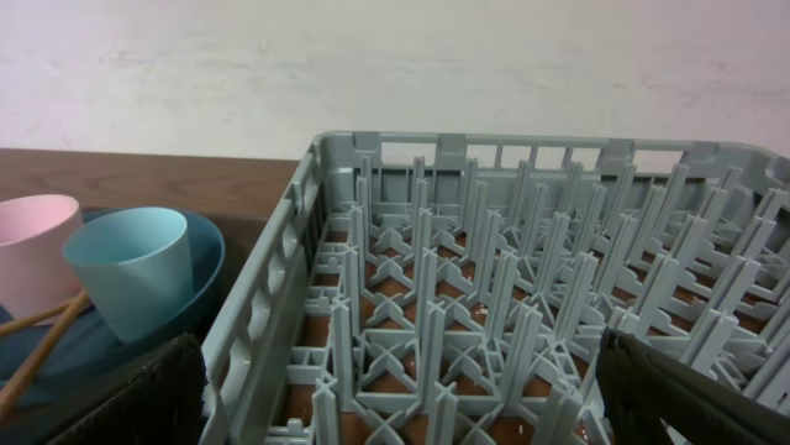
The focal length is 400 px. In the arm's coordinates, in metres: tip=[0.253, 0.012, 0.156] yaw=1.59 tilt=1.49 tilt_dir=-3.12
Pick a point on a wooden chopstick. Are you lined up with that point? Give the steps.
Wooden chopstick: pixel (26, 372)
Going straight down, the gripper lands: below the image
Offset right in the image ≈ -0.198 m
Offset up in the image ≈ 0.081 m
Image right, in the arm's axes = (cos(yaw), sin(yaw)) = (cos(1.59), sin(1.59)) = (-0.019, 1.000)
Image up, in the arm's axes = (-sin(yaw), cos(yaw)) = (-1.000, -0.019)
Move = offset right × image right + offset up × image up = -0.198 × (-0.019, 1.000) + 0.081 × (-1.000, -0.019) = (-0.077, -0.200) m
Target = tip + move = (0.253, 0.012) + (-0.077, -0.200) = (0.176, -0.188) m
Distance to move = √((-0.077)² + (-0.200)²) = 0.214 m
Lined up (within 0.02 m)? 0.214 ≥ 0.02, so no
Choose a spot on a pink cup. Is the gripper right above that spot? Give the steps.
Pink cup: pixel (40, 218)
Going straight down, the gripper lands: below the image
Offset right in the image ≈ -0.275 m
Offset up in the image ≈ 0.202 m
Image right, in the arm's axes = (cos(yaw), sin(yaw)) = (cos(1.59), sin(1.59)) = (-0.019, 1.000)
Image up, in the arm's axes = (-sin(yaw), cos(yaw)) = (-1.000, -0.019)
Move = offset right × image right + offset up × image up = -0.275 × (-0.019, 1.000) + 0.202 × (-1.000, -0.019) = (-0.197, -0.279) m
Target = tip + move = (0.253, 0.012) + (-0.197, -0.279) = (0.056, -0.267) m
Distance to move = √((-0.197)² + (-0.279)²) = 0.342 m
Lined up (within 0.02 m)? 0.342 ≥ 0.02, so no
